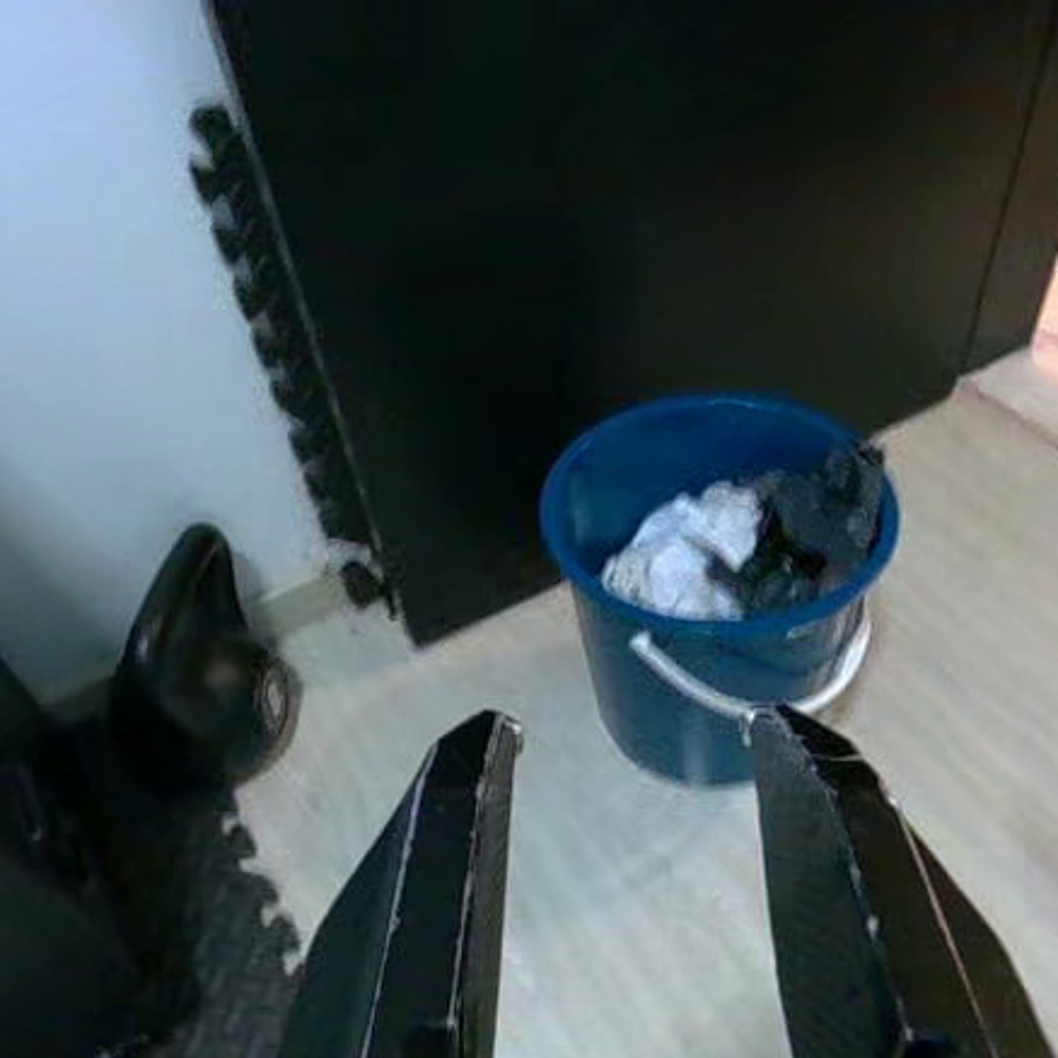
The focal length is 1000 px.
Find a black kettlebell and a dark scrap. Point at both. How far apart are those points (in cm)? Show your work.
Black kettlebell: at (196, 655), depth: about 91.4 cm
Dark scrap: at (820, 513), depth: about 87.3 cm
Offset across the image: about 57.8 cm
Depth offset = 91.4 - 87.3 = 4.1 cm
Distance = sqrt(offset across the image^2 + depth offset^2) = sqrt(57.8^2 + 4.1^2) = 57.9 cm
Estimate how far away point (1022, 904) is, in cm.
87.4
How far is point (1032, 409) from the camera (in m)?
1.324
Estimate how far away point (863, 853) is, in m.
0.081
